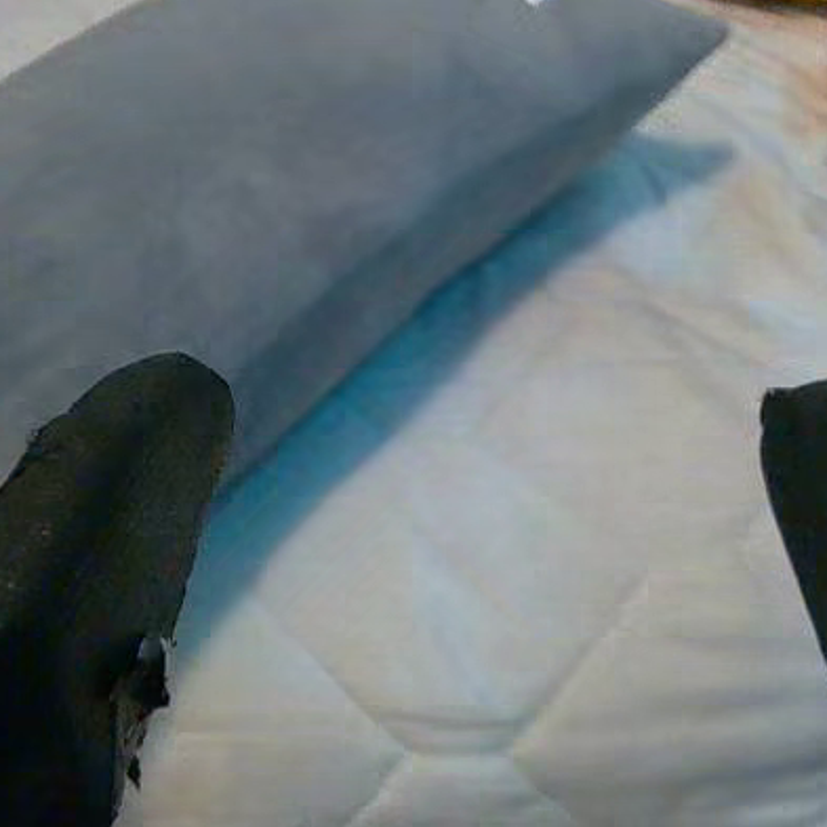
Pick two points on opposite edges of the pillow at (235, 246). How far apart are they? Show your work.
True span: about 17.8 cm
Endpoints: (81, 35), (334, 382)
Apparent span = sqrt((334 - 81)^2 + (382 - 35)^2) = 429 px
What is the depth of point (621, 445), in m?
0.352
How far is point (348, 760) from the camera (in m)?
0.309
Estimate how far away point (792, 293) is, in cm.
39.0
